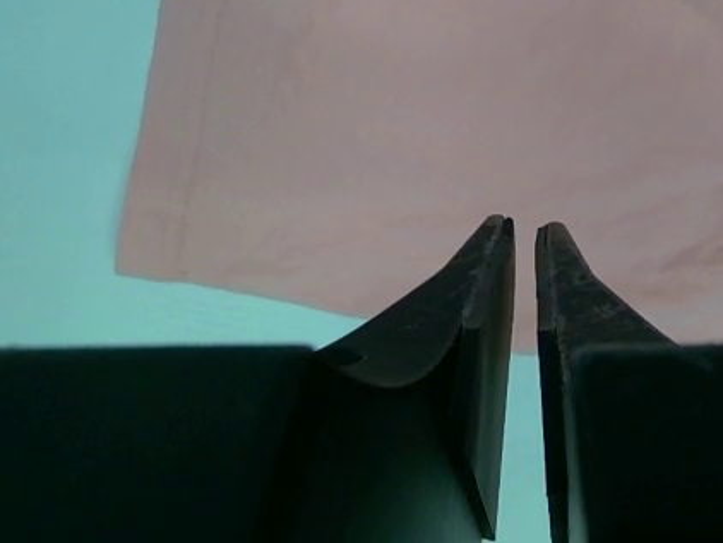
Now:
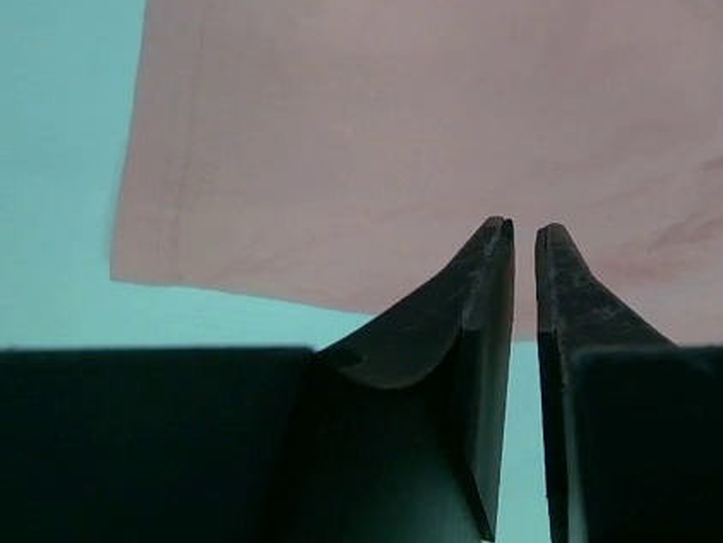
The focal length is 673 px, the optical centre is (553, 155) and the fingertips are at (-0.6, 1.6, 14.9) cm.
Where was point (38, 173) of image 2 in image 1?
[45, 165]
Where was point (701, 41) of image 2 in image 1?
out of view
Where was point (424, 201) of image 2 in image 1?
[434, 209]
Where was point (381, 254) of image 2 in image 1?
[388, 260]
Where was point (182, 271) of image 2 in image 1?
[187, 268]
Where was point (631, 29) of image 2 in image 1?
[656, 46]
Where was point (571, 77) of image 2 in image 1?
[591, 92]
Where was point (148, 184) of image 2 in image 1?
[156, 180]
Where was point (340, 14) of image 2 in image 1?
[358, 16]
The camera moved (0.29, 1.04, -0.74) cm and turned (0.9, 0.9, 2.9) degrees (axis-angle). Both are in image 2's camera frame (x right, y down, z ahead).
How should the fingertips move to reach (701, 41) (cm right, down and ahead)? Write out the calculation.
Same point in image 1: out of view, so can't triangulate
Depth by eye ≈ 27.1 cm
Right of the camera = (x − centre x) × depth / focal length = (701 − 553) × 27.1 / 673 = 6.0 cm
Down from the camera = (y − centre y) × depth / focal length = (41 − 155) × 27.1 / 673 = -4.6 cm
From the fingertips = (right, down, depth) − fingertips = (6.0, -4.6, 27.1) − (-0.6, 1.6, 14.9) = (6.6, -6.2, 12.2) cm
Between the fingers? no
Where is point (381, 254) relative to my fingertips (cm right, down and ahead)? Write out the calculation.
Same point in image 1: (388, 260)
Lens distortion: small
Without the rotation = (388, 260) rotated by (-0.9, -0.9, -2.9) degrees = (382, 280)
Disparity in y = 280 − 254 = 26 px
Pixels from centre = 280 − 155 = 125 px
Depth = (focal length × move down − pixels from centre × move ahead) / disparity = (673 × 1.04 − 125 × (-0.74)) / 26 = (699.92 − (-92.5)) / 26 = 792.42 / 26 = 30.5 cm
Right of the camera = (x − centre x) × depth / focal length = (381 − 553) × 30.5 / 673 = -7.8 cm
Down from the camera = (y − centre y) × depth / focal length = (254 − 155) × 30.5 / 673 = 4.5 cm
From the fingertips = (right, down, depth) − fingertips = (-7.8, 4.5, 30.5) − (-0.6, 1.6, 14.9) = (-7.2, 2.9, 15.6) cm
Between the fingers? no
